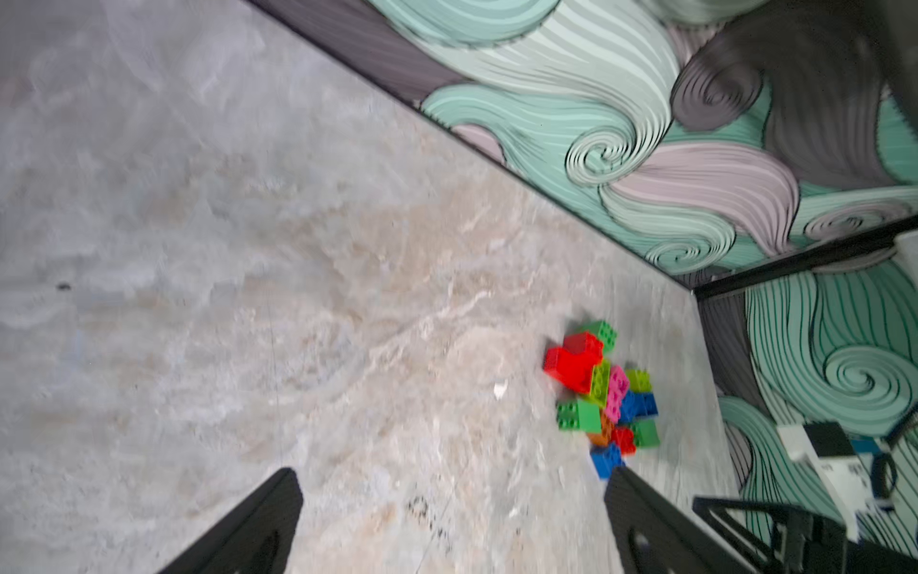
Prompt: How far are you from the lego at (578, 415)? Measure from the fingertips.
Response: 0.334 m

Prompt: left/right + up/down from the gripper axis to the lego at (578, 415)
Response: 0.149 m to the right, 0.205 m down

